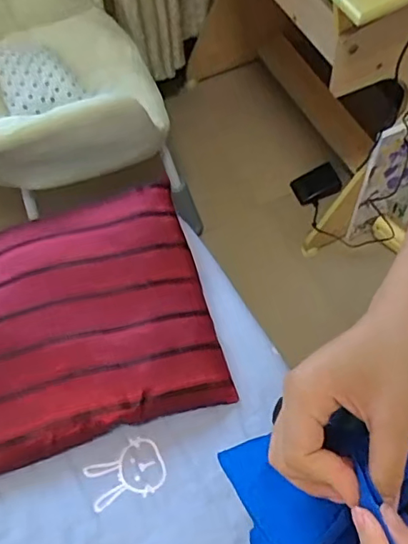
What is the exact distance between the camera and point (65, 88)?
47.22 inches

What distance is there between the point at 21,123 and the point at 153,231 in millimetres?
336

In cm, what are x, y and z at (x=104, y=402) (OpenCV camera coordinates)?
(-14.9, 19.8, 82.1)

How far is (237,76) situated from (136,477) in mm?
1523

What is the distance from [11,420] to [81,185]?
59.5 cm

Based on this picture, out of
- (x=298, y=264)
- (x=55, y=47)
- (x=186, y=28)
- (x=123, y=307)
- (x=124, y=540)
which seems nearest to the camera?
(x=124, y=540)

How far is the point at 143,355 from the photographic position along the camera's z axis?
0.86 meters

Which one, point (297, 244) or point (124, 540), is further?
point (297, 244)

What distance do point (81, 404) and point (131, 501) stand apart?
6.47 inches

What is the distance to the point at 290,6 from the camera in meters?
1.26

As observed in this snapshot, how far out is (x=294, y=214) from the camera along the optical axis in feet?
5.24

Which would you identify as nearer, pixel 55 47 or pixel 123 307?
pixel 123 307

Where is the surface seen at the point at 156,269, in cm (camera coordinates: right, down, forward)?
(-7.9, -0.1, 94.6)

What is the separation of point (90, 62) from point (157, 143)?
24.9 centimetres

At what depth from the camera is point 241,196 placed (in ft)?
5.53

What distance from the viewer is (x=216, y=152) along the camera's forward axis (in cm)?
209.8

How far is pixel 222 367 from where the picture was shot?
87.8 cm

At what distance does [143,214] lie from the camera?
38.27 inches

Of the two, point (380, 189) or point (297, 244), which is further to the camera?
point (297, 244)

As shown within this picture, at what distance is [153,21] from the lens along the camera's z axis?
160.0 cm

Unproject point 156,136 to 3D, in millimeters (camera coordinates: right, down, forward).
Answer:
(-99, -286, 1231)

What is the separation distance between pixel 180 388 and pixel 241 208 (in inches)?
35.26

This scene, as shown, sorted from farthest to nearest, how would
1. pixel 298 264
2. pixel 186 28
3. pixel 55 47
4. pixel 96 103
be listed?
pixel 186 28, pixel 298 264, pixel 55 47, pixel 96 103
